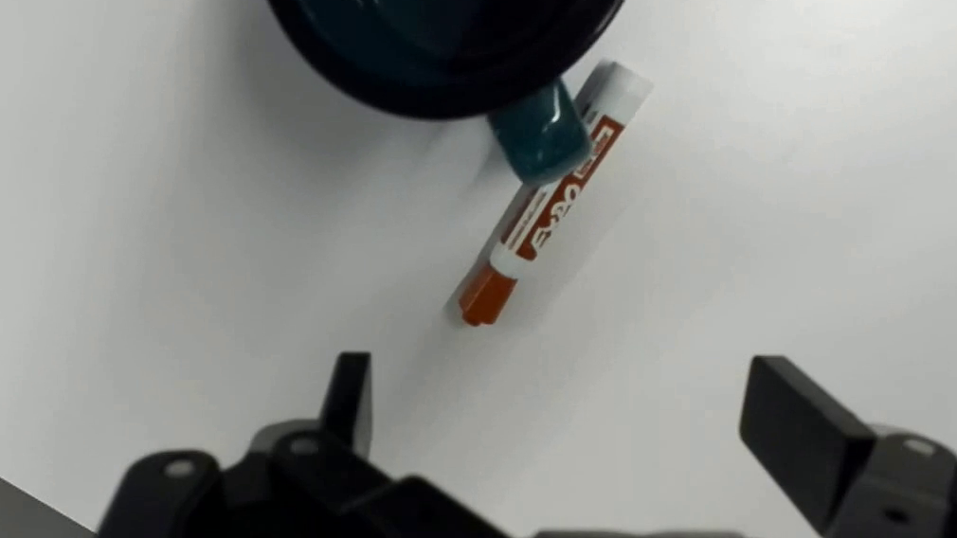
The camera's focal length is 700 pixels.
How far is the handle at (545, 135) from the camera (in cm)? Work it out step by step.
Real span: about 2.4 cm
Edge pixels: (505, 156), (580, 118)
Span in pixels = sqrt((580 - 505)^2 + (156 - 118)^2) = 84 px
Distance from the camera = focal length * real span / span in pixels = 700 * 2.4 / 84 = 20.0 cm
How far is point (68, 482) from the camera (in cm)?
37.8
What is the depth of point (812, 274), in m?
0.28
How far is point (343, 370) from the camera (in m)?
0.14
